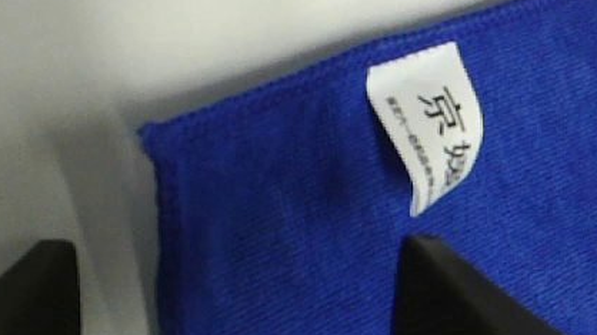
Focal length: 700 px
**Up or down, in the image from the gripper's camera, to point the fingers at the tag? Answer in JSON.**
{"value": "up"}

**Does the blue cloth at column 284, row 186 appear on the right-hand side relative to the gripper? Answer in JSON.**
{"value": true}

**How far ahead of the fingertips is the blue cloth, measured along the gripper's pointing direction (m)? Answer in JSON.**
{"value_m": 0.026}

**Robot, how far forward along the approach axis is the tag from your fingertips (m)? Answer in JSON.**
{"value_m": 0.040}

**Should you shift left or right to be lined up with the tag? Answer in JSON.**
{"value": "right"}

